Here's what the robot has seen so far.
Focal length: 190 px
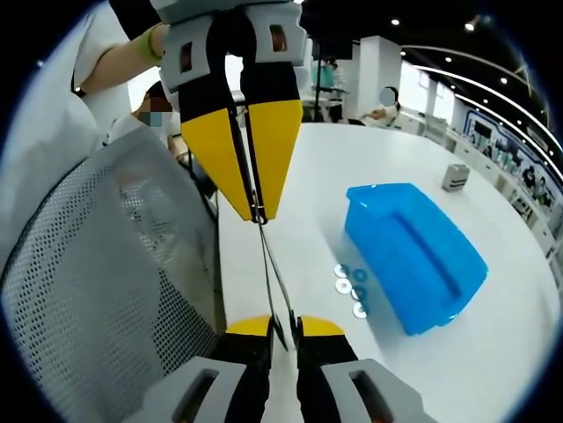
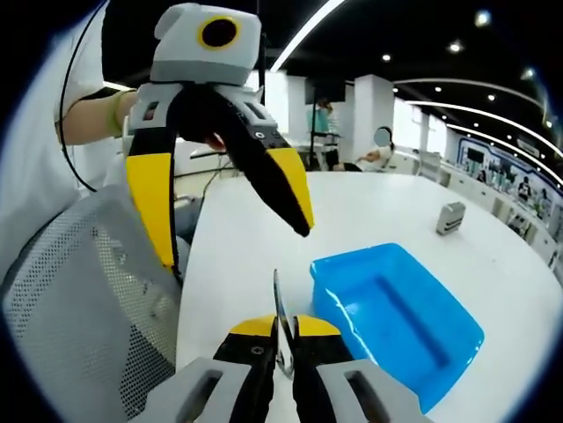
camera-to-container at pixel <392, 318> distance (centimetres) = 16.0
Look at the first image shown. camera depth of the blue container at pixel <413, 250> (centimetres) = 19.1
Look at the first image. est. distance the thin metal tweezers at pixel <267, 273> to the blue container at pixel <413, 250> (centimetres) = 18.0
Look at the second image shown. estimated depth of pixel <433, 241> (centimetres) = 29.3
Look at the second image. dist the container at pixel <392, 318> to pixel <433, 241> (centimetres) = 24.3
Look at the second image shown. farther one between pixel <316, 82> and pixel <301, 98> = pixel <301, 98>
